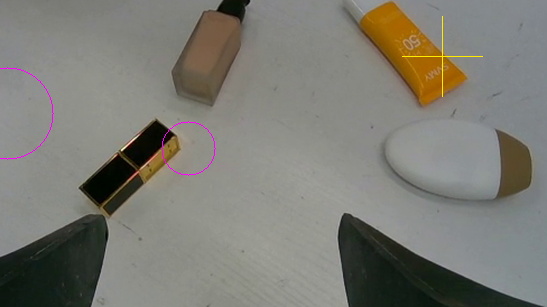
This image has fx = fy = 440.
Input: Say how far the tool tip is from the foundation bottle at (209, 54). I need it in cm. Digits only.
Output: 21.5
